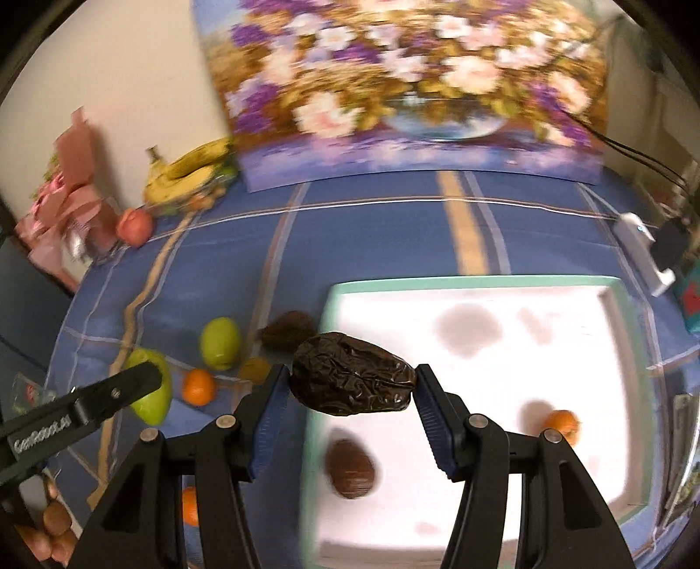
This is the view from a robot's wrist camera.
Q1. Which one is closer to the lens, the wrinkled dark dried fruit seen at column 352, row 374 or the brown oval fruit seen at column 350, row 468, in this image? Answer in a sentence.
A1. Of the wrinkled dark dried fruit seen at column 352, row 374 and the brown oval fruit seen at column 350, row 468, nearest the camera position is the wrinkled dark dried fruit.

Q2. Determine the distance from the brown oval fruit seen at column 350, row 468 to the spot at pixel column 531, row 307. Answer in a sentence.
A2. The Euclidean distance from the brown oval fruit seen at column 350, row 468 to the spot at pixel column 531, row 307 measures 0.200 m.

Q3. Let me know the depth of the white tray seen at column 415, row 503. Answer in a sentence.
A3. The camera sees the white tray seen at column 415, row 503 at a depth of 0.146 m.

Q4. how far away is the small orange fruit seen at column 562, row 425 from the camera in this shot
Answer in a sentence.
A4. The camera sees the small orange fruit seen at column 562, row 425 at a depth of 0.125 m.

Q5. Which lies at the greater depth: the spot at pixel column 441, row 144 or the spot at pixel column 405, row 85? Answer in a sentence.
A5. In terms of distance to the camera, between the spot at pixel column 441, row 144 and the spot at pixel column 405, row 85 the larger belongs to the spot at pixel column 441, row 144.

